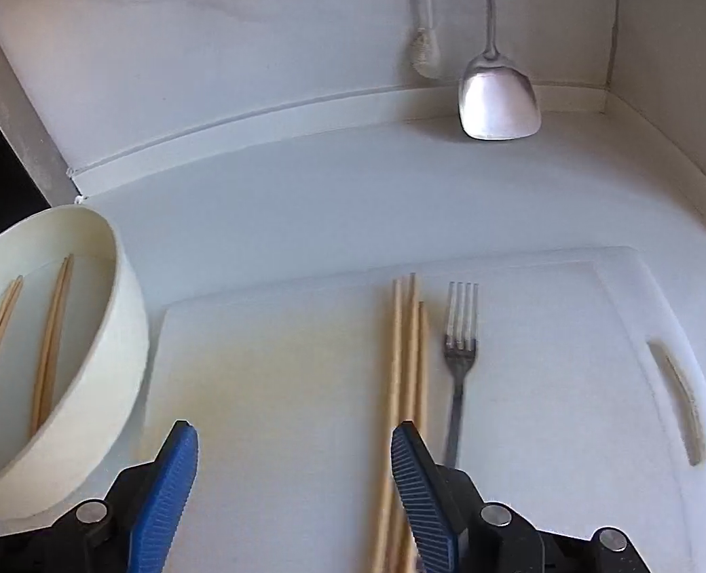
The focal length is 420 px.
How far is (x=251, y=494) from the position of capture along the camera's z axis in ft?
0.668

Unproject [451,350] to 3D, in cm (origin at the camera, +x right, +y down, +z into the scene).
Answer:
(6.1, 3.8, 25.2)

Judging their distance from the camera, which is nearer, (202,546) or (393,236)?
(202,546)

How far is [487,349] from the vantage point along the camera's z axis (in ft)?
0.826

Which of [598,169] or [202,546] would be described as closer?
[202,546]

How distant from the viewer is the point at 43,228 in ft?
1.054

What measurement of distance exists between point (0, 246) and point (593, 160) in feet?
2.098

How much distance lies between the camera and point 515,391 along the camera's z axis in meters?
0.231

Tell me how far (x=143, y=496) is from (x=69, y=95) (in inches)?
19.76

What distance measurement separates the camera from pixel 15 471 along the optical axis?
0.502ft

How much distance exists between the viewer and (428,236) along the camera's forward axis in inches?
13.20

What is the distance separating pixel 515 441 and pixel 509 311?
9.1cm

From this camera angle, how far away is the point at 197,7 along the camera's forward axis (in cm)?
34.9

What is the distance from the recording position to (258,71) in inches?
16.59

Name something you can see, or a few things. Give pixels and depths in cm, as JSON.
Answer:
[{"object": "white cutting board", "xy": [279, 363], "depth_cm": 26.0}, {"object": "bowl", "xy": [115, 348], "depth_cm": 22.1}, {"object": "metal spatula", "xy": [495, 98], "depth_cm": 39.3}, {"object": "metal fork", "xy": [459, 348], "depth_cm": 25.2}]

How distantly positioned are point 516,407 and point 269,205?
280mm

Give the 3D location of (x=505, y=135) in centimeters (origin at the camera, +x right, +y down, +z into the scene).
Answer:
(17.1, -16.8, 42.1)

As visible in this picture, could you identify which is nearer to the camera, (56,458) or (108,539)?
(108,539)
